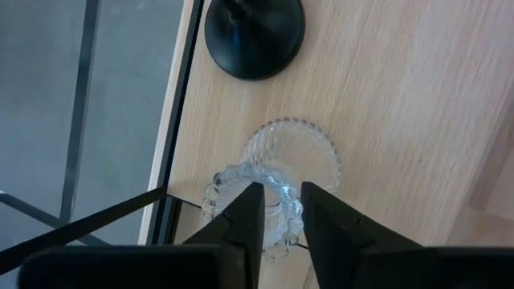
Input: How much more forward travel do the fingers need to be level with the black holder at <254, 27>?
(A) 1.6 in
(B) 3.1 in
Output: B
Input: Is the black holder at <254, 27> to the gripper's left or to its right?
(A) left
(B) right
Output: A
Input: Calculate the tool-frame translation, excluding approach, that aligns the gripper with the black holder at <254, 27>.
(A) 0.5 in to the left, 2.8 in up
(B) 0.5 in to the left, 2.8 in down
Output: A
